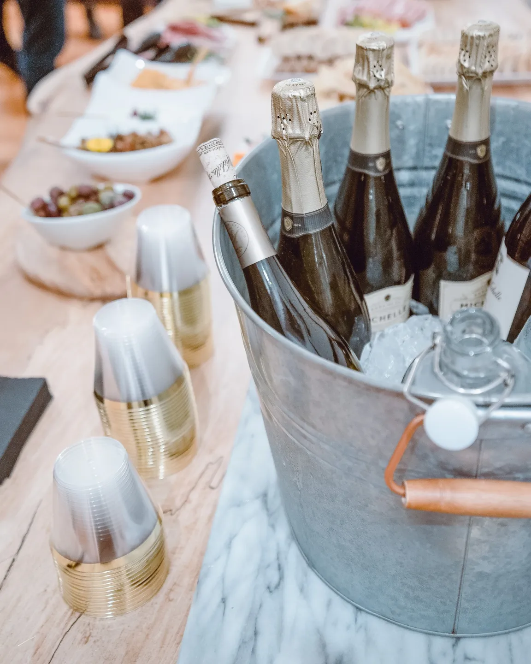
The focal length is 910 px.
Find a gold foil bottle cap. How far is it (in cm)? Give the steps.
Pixel: (295, 111)
Edge pixels: (291, 78), (298, 138)
Apparent size = sqrt((298 - 291)^2 + (138 - 78)^2) = 60 px
Physical size: about 4.3 cm
Depth = focal length * physical size / apparent size = 910 * 4.3 / 60 = 65.2 cm
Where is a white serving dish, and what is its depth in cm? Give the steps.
Pixel: (135, 158)
Edge pixels: (61, 149), (191, 147)
Apparent size = sqrt((191 - 61)^2 + (149 - 147)^2) = 130 px
Physical size: about 17.5 cm
Depth = focal length * physical size / apparent size = 910 * 17.5 / 130 = 122.5 cm
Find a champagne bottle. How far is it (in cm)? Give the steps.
Pixel: (376, 192)
Edge pixels: (366, 35), (381, 327)
Apparent size = sqrt((381 - 366)^2 + (327 - 35)^2) = 292 px
Physical size: about 27.2 cm
Depth = focal length * physical size / apparent size = 910 * 27.2 / 292 = 84.8 cm
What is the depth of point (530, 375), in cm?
56.3
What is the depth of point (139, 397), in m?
0.752
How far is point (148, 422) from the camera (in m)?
0.770
